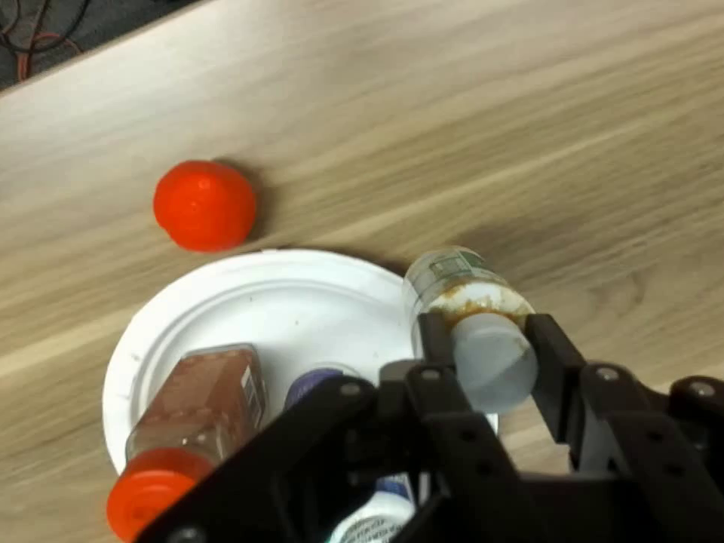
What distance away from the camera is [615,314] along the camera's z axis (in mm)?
303

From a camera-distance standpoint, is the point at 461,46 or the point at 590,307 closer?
the point at 461,46

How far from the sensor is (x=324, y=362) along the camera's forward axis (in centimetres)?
31.5

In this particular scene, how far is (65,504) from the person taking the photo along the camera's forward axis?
1.162 ft

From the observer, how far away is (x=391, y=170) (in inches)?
10.93

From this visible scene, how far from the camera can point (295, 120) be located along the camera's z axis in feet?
0.89

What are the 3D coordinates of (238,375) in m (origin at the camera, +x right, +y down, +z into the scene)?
(-0.062, 0.052, 0.281)

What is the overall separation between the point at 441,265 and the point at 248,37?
142 millimetres

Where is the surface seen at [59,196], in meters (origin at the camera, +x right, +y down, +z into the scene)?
(-0.152, -0.038, 0.285)

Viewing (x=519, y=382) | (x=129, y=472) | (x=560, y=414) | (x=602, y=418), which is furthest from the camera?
(x=129, y=472)

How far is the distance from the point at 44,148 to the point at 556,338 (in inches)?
10.10

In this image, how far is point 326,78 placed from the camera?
26.3 cm

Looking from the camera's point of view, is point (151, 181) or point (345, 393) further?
point (151, 181)

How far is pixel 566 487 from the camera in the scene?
92 mm

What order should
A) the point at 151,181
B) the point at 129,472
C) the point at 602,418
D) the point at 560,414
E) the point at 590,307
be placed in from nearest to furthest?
1. the point at 602,418
2. the point at 560,414
3. the point at 129,472
4. the point at 151,181
5. the point at 590,307

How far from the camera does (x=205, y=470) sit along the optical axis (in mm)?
225

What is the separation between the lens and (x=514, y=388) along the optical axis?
0.16 m

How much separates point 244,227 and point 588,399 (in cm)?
18.2

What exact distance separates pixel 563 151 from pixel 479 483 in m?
0.23

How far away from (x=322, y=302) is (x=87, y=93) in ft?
0.49

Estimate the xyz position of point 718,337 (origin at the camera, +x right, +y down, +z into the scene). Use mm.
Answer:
(204, 38, 308)

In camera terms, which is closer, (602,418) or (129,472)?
(602,418)

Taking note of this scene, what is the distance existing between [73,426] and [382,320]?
0.641ft
